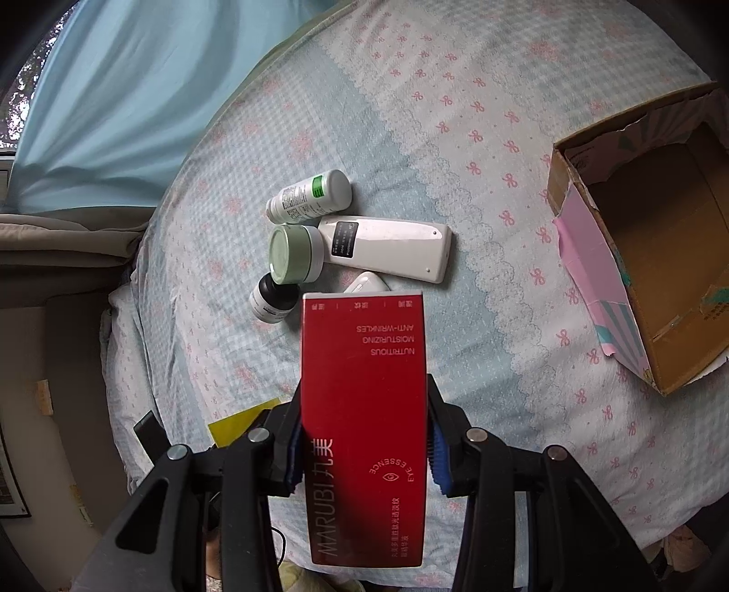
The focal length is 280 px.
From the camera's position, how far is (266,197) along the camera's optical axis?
41.0 centimetres

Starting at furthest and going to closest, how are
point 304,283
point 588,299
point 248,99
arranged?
point 248,99 → point 304,283 → point 588,299

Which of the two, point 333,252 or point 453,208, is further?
point 333,252

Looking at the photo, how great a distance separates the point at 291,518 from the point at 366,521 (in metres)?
0.467

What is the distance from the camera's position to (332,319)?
0.302 ft

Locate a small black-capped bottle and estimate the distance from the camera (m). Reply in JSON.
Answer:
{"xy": [269, 303], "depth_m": 0.327}

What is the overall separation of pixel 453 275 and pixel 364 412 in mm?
215

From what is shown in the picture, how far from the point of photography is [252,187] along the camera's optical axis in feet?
1.416

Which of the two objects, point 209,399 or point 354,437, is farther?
point 209,399

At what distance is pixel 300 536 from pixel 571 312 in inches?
21.66

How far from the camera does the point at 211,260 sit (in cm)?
50.8

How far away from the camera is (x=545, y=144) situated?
20.4 cm

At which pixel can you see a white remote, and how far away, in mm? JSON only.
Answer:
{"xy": [387, 247], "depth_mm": 290}

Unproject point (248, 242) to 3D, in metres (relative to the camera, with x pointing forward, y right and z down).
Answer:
(0.438, -0.198, -0.113)

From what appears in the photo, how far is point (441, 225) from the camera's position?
0.259m

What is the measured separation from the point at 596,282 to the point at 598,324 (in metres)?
0.048

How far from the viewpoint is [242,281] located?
44.9 centimetres

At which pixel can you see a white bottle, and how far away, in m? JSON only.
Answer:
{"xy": [310, 195], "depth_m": 0.301}

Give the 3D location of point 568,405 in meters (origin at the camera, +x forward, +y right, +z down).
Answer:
(0.206, 0.196, 0.093)

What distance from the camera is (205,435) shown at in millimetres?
504

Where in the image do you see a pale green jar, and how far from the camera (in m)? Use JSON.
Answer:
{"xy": [294, 252], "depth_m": 0.306}

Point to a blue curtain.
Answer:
(113,114)

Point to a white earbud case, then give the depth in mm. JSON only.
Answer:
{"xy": [367, 283], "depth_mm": 305}
